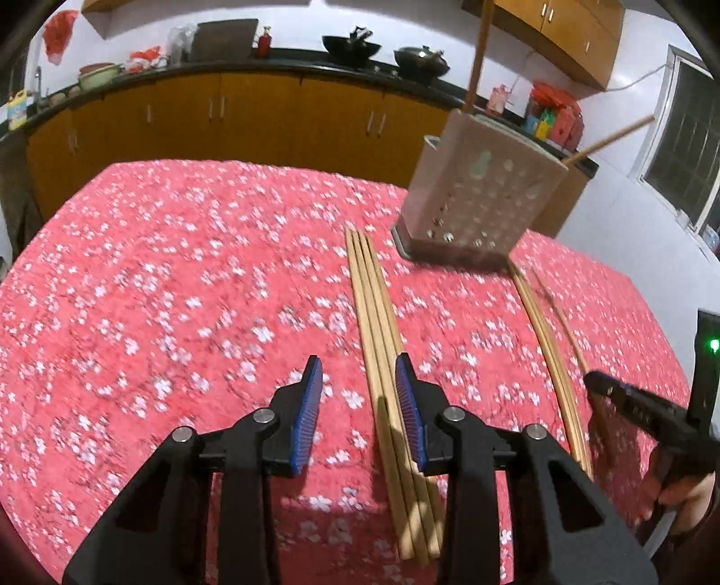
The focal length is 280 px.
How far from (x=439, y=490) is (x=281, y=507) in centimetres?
8.5

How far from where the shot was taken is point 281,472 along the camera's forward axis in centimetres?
6.3

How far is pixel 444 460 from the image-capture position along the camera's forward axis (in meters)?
0.064

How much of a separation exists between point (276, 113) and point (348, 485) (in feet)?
4.448

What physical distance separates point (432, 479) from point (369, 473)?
0.120 feet

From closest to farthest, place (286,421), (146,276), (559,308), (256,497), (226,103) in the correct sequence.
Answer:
1. (256,497)
2. (286,421)
3. (146,276)
4. (559,308)
5. (226,103)

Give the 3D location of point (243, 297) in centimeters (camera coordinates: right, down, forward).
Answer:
(-8.1, 0.4, 18.3)

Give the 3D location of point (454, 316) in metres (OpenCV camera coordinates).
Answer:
(0.078, 0.020, 0.219)

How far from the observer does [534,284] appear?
0.294 metres

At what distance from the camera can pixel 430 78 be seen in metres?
1.159

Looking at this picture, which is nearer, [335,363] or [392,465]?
[392,465]

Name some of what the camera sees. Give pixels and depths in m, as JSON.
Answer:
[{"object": "perforated grey utensil holder", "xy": [477, 203], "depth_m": 0.218}]

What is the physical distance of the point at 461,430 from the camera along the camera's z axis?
69mm

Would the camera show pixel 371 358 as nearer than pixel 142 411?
No

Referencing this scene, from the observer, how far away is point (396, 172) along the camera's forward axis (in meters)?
1.337

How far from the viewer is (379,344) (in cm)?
17.9

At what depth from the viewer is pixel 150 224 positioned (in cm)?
20.8

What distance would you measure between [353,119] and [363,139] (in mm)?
115
